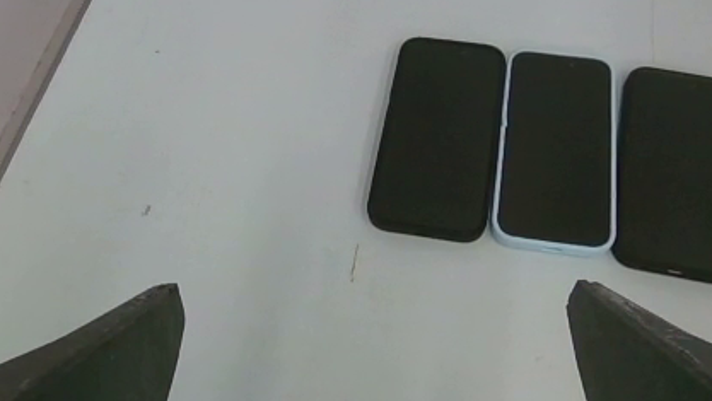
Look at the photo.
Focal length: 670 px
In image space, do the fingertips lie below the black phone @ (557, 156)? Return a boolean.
True.
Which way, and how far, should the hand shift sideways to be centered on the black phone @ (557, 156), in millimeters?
Maybe 115 mm right.
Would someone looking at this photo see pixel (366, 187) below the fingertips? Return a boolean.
False.
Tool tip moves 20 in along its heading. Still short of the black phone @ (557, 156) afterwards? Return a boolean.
false
